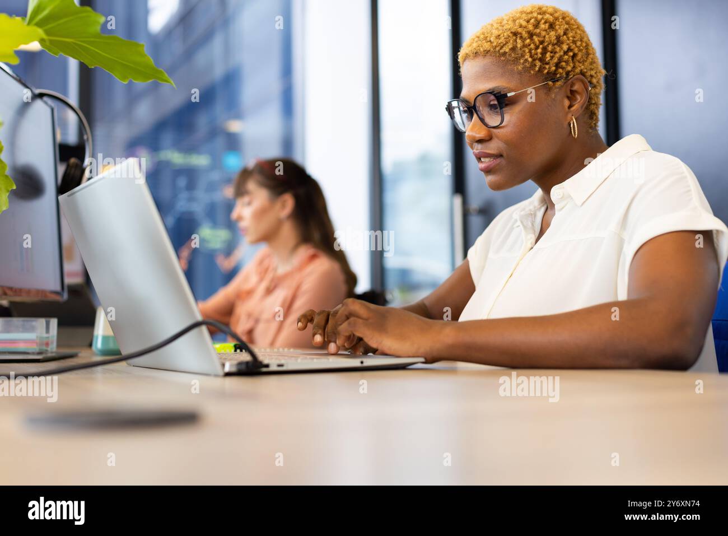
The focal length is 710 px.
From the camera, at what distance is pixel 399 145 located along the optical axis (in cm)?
393

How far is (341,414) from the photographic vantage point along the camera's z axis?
19.6 inches

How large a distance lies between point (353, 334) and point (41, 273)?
60 cm

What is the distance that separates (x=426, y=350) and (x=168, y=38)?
3462mm

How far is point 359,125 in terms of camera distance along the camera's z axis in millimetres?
4012

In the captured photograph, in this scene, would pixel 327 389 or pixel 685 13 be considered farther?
pixel 685 13

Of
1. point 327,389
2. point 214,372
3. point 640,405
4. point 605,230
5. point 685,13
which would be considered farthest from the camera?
point 685,13

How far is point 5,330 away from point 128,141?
8.97 ft

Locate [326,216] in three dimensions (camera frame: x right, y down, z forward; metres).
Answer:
(-0.15, -0.20, 2.74)

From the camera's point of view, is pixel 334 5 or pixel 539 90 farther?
pixel 334 5

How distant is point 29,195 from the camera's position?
1.18 meters

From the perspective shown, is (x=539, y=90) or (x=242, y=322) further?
(x=242, y=322)

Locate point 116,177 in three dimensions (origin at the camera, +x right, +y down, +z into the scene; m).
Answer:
(-0.27, -0.10, 0.77)

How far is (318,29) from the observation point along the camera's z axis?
410 cm

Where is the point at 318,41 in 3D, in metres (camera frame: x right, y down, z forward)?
(-0.26, -1.32, 4.11)

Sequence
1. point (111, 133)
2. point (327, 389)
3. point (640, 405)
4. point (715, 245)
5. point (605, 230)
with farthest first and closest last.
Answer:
point (111, 133) > point (605, 230) > point (715, 245) > point (327, 389) > point (640, 405)

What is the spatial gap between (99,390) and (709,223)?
800 millimetres

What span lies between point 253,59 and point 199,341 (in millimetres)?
3704

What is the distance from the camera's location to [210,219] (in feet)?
12.8

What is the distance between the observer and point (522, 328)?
2.89 ft

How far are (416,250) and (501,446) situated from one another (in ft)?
11.5

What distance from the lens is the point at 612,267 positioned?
1.16m

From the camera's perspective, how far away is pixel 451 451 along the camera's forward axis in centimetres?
38
